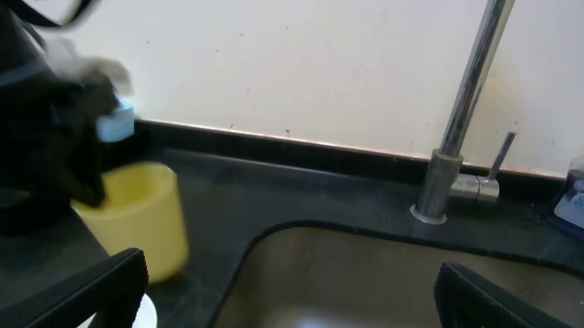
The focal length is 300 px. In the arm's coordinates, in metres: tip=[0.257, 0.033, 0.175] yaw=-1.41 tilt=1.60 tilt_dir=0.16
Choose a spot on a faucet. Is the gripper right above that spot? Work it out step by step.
Faucet: pixel (461, 119)
Spot straight below the gripper: below the picture
Gap right in the picture ≈ 0.204 m
Gap up in the picture ≈ 0.280 m
Picture right, in the arm's axes = (cos(yaw), sin(yaw)) = (cos(-1.41), sin(-1.41)) = (0.160, -0.987)
Picture up, in the arm's axes = (-sin(yaw), cos(yaw)) = (0.987, 0.160)
Move = gap right × picture right + gap up × picture up = 0.204 × (0.160, -0.987) + 0.280 × (0.987, 0.160) = (0.309, -0.157) m
Target = tip + move = (0.257, 0.033) + (0.309, -0.157) = (0.566, -0.124) m
Length of the move = √(0.309² + (-0.157)²) = 0.347 m
Lined up (within 0.02 m)? 0.347 ≥ 0.02, so no
